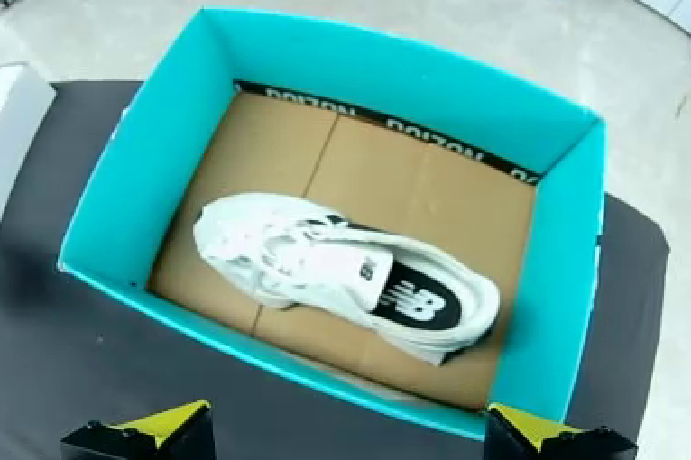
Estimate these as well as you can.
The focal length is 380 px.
Tell me the distance between the camera and the shoebox at pixel (410, 138).

Approximately 42.0 centimeters.

Tell me the distance between the camera and the sneaker at pixel (285, 251).

Approximately 31.2 centimeters.

How about the sneaker at pixel (285, 251), does it exceed 4.3 centimeters across?

Yes.

Distance, the shoebox at pixel (410, 138) to the sneaker at pixel (285, 251)?

Around 21.5 centimeters, point to point.

